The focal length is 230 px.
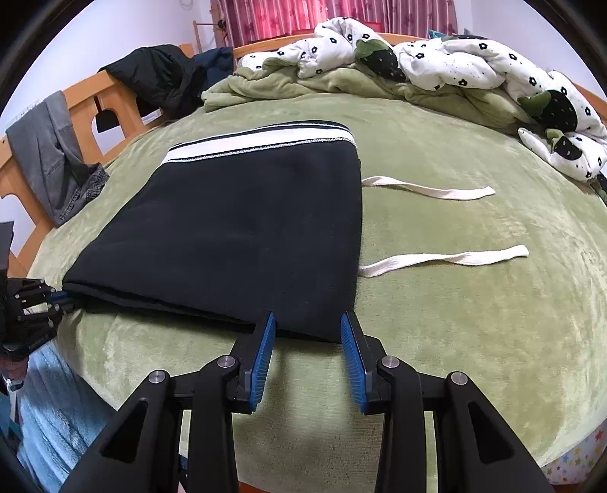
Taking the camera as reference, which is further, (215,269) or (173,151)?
(173,151)

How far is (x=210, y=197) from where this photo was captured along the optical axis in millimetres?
211

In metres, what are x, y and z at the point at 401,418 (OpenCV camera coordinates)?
(0.026, 0.044, 0.050)

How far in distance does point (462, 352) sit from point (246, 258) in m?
0.17

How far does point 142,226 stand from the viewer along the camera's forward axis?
0.20m

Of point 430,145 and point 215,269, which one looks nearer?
point 215,269

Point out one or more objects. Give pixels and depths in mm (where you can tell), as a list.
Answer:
- black jacket (159,79)
- green bed (455,341): 136 mm
- light-blue sleeve (49,398)
- crumpled quilt (455,57)

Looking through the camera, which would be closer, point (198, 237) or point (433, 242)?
point (198, 237)

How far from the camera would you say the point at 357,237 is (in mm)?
163

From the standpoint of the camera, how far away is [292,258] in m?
0.15

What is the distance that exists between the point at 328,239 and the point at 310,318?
0.06m

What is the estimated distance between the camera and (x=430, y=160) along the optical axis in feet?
0.98

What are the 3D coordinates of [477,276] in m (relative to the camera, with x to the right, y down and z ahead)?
(0.148, 0.016, 0.165)

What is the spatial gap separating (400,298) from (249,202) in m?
0.15

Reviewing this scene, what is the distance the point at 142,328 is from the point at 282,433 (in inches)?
5.92

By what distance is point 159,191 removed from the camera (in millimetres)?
246

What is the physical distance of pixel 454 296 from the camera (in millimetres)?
158

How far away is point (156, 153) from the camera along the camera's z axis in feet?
1.66
